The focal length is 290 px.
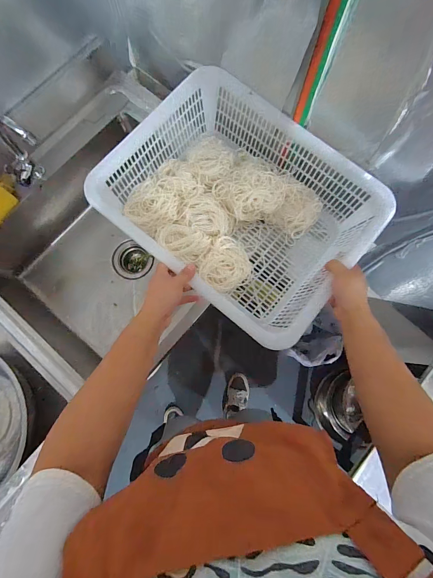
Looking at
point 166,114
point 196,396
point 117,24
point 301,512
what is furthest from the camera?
point 196,396

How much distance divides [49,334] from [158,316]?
1.754ft

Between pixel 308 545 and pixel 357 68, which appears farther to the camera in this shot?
pixel 357 68

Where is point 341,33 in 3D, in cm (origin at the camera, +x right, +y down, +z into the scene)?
(17.0, -34.7, 39.0)

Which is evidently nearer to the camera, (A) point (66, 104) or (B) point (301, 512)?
(B) point (301, 512)

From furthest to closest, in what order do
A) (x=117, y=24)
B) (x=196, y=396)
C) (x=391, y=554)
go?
(x=196, y=396) > (x=117, y=24) > (x=391, y=554)

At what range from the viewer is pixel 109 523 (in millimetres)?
218

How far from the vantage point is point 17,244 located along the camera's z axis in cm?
72.1

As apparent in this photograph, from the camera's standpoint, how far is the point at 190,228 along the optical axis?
0.581 m

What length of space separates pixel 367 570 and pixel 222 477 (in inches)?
4.58

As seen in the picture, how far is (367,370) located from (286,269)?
265 millimetres

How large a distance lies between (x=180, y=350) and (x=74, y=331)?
0.645 metres

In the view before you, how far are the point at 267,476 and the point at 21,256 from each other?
777 mm

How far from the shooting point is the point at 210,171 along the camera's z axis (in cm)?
60.6

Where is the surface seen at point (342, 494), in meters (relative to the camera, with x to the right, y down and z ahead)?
(0.099, 0.162, 0.226)

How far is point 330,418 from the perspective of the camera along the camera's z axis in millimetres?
1170

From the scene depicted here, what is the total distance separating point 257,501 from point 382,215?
486 mm

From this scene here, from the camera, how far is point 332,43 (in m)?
0.392

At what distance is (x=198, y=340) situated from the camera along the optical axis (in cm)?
134.9

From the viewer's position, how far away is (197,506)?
0.753 ft

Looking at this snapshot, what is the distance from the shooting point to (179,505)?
230 mm

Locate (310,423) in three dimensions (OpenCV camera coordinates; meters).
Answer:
(0.404, 0.578, 1.230)

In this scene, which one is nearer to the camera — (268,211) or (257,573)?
(257,573)
